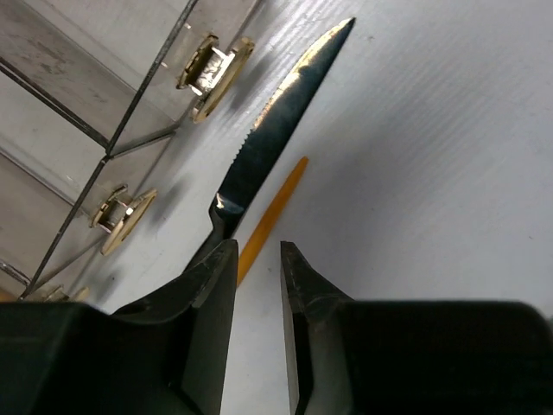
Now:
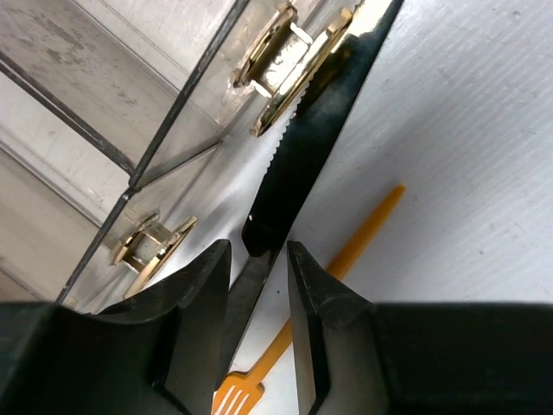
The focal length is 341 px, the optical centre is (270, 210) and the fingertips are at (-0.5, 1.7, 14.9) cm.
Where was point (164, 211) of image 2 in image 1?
[131, 187]
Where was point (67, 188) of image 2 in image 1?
[48, 176]
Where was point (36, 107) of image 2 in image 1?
[23, 110]
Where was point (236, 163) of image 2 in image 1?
[186, 150]
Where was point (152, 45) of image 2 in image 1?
[118, 60]
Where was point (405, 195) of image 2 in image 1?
[309, 165]
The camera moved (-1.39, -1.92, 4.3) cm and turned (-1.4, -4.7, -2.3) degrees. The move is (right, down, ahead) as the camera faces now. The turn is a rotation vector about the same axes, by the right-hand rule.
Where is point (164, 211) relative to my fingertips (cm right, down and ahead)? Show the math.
Match in image 1: (131, 187)
Lens distortion: small
Corrected for the turn = (131, 187) rotated by (1.4, 4.7, 2.3) degrees = (164, 175)
Shift in y = 175 - 211 = -36 px
Pixels from centre = 175 - 210 = -35 px
Depth = (focal length * move down - pixels from centre * move ahead) / shift = (341 * (-1.92) - (-35) * 4.3) / (-36) = (-654.72 - (-150.5)) / (-36) = -504.22 / (-36) = 14.0 cm
Right of the camera = (x - centre x) * depth / focal length = (164 - 270) * 14.0 / 341 = -4.4 cm
Down from the camera = (y - centre y) * depth / focal length = (211 - 210) * 14.0 / 341 = 0.0 cm
From the fingertips = (right, down, depth) - fingertips = (-4.4, 0.0, 14.0) - (-0.5, 1.7, 14.9) = (-3.9, -1.7, -0.9) cm
Between the fingers? no
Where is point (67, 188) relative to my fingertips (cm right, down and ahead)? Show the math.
Match in image 1: (48, 176)
Lens distortion: small
Corrected for the turn = (48, 176) rotated by (1.4, 4.7, 2.3) degrees = (87, 161)
Shift in y = 161 - 188 = -27 px
Pixels from centre = 161 - 210 = -49 px
Depth = (focal length * move down - pixels from centre * move ahead) / shift = (341 * (-1.92) - (-49) * 4.3) / (-27) = (-654.72 - (-210.7)) / (-27) = -444.02 / (-27) = 16.4 cm
Right of the camera = (x - centre x) * depth / focal length = (67 - 270) * 16.4 / 341 = -9.8 cm
Down from the camera = (y - centre y) * depth / focal length = (188 - 210) * 16.4 / 341 = -1.1 cm
From the fingertips = (right, down, depth) - fingertips = (-9.8, -1.1, 16.4) - (-0.5, 1.7, 14.9) = (-9.3, -2.8, 1.5) cm
Between the fingers? no
